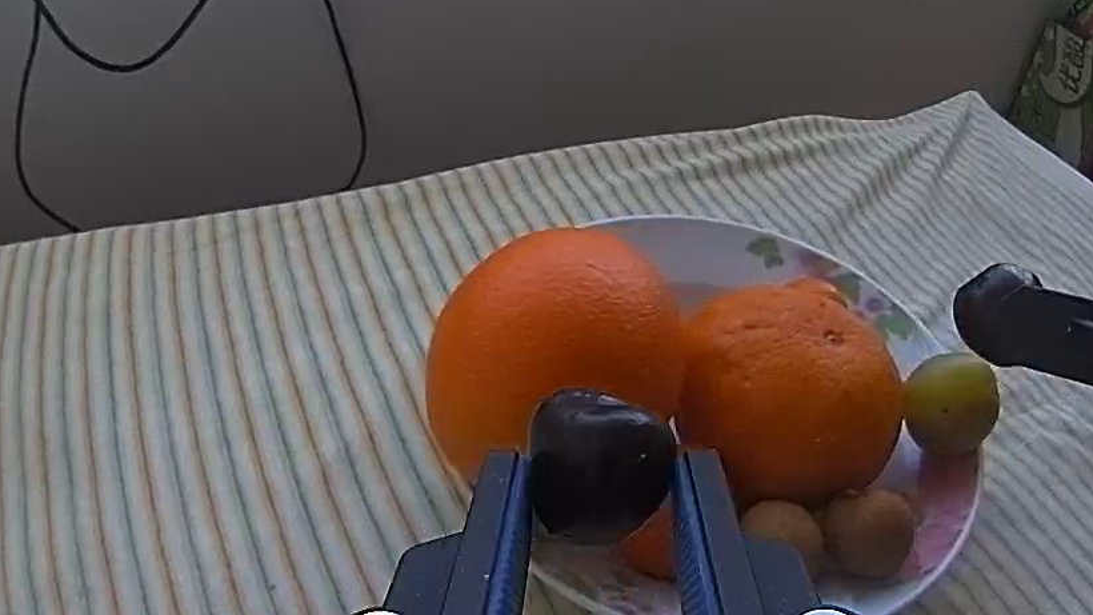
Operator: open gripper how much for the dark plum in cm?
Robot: About 2.1 centimetres
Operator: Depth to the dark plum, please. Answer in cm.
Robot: About 11.4 centimetres
